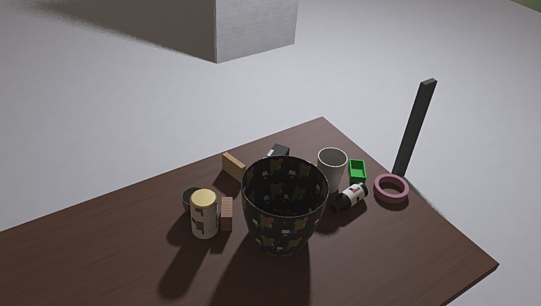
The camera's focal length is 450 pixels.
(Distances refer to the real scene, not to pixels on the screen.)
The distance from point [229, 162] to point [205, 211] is 25.9 cm.
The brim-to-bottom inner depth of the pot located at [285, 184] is 17.5 cm.
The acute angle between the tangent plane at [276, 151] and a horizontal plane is 0 deg.
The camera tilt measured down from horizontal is 40 deg.
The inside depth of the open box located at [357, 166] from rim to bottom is 1.8 cm.
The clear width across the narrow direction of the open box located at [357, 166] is 3.8 cm.
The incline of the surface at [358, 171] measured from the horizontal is 0 deg.
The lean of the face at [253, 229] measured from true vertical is 11 deg.
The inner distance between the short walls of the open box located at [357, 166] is 7.1 cm.
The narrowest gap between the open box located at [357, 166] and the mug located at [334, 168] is 3.9 cm.
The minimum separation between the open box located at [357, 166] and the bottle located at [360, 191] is 3.7 cm.
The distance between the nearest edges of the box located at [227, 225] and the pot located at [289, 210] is 3.4 cm.
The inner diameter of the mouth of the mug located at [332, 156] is 7.7 cm.
